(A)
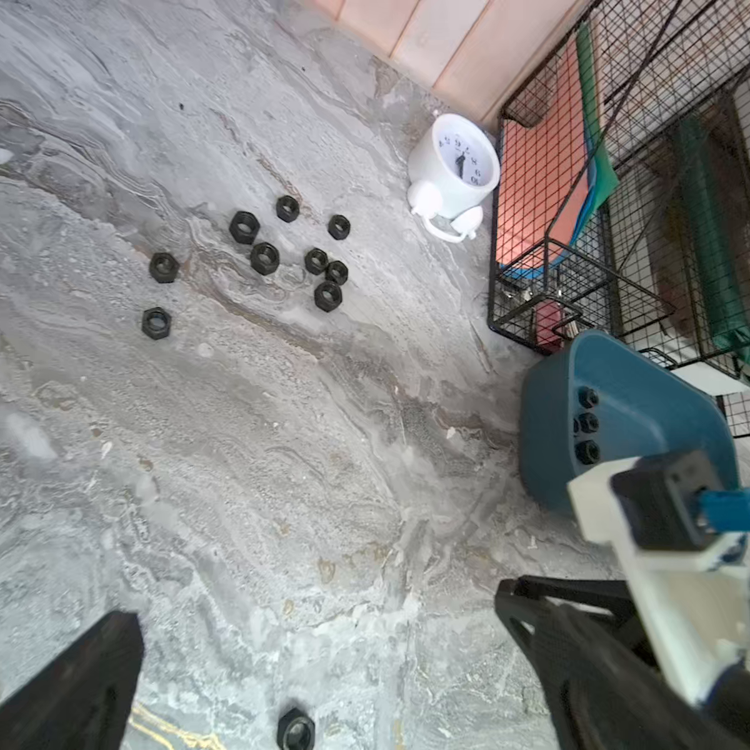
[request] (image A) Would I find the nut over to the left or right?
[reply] Left
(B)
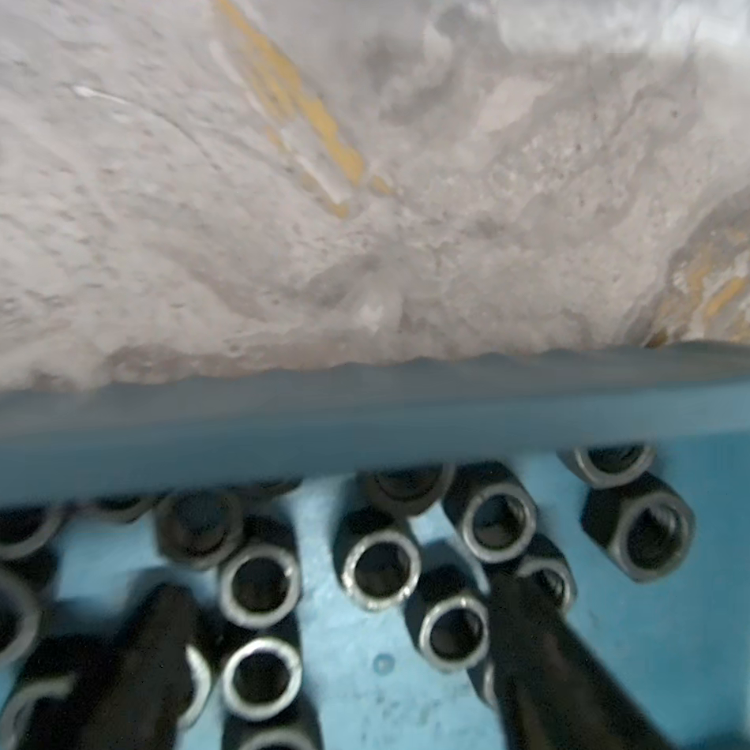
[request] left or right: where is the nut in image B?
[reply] Right
